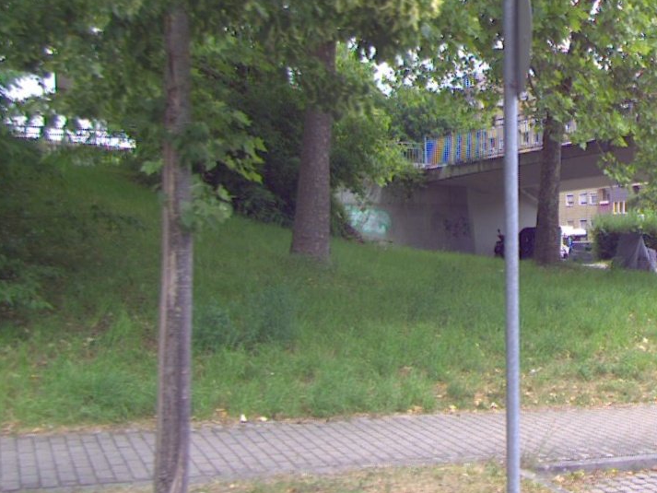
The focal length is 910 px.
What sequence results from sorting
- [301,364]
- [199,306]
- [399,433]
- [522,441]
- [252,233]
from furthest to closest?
[252,233]
[199,306]
[301,364]
[399,433]
[522,441]

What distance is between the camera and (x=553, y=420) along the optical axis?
7.28m

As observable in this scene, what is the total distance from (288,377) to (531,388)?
238cm

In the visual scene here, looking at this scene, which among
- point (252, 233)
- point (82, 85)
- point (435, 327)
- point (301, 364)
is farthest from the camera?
point (252, 233)

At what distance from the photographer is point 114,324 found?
10179 mm

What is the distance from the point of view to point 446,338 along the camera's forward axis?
1036 cm

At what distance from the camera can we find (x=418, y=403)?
8.04 meters

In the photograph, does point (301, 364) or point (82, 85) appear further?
point (301, 364)

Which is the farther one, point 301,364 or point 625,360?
point 625,360

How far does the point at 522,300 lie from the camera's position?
12019mm

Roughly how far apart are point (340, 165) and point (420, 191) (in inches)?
414

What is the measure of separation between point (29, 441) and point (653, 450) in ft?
14.4

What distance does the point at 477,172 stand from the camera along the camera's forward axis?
3164 cm

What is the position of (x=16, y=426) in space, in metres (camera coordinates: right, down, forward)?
(-2.18, 1.24, 6.99)

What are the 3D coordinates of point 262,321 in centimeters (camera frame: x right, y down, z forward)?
(-67, 77, 1000)

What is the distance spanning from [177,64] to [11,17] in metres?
0.73

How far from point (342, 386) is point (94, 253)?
20.1 feet

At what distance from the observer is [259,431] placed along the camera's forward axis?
6.84 m

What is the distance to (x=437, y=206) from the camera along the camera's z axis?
113ft

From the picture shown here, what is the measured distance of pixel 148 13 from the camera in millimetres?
4703

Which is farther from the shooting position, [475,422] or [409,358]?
[409,358]

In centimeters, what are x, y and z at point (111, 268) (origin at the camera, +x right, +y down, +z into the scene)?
(-271, 29, 1244)

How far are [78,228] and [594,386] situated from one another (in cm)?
691
